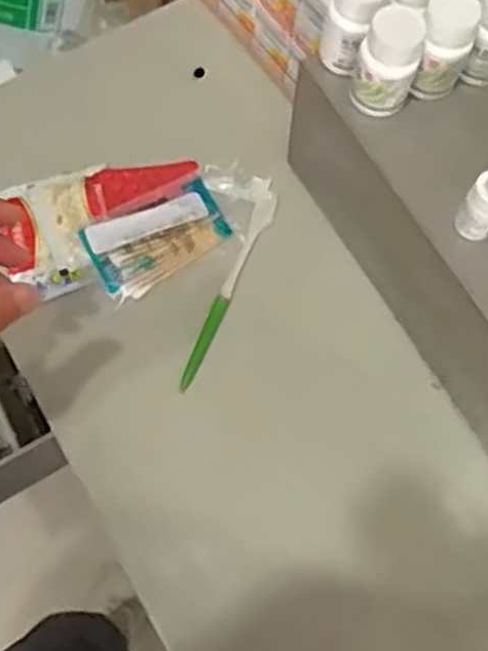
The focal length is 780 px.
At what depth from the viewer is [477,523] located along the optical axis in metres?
0.539

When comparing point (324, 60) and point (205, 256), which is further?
point (205, 256)

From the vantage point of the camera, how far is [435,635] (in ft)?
1.742

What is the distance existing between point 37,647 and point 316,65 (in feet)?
2.316

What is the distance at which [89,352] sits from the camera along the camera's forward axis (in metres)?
0.593

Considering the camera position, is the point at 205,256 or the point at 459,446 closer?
the point at 459,446

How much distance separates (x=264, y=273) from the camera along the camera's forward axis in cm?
60.8

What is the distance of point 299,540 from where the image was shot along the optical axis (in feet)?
1.807

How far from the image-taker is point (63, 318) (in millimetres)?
598

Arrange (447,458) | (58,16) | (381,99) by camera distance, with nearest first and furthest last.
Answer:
(381,99) < (447,458) < (58,16)

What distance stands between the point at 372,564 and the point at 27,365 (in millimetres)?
287

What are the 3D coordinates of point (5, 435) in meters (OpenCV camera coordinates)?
(-0.274, 0.126, 0.897)

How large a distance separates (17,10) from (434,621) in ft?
2.612

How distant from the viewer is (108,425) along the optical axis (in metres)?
0.571

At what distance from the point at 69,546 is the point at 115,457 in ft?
3.138

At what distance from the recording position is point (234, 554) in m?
0.548

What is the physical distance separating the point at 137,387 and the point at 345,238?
20.1 centimetres

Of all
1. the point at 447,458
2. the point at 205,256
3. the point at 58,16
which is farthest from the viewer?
the point at 58,16

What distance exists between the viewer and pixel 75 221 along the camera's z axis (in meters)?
0.618

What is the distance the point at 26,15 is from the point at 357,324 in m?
0.603

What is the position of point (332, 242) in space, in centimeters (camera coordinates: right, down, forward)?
(7.0, -6.6, 61.9)

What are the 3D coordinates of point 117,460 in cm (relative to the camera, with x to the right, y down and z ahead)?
(-9.1, 9.6, 56.2)
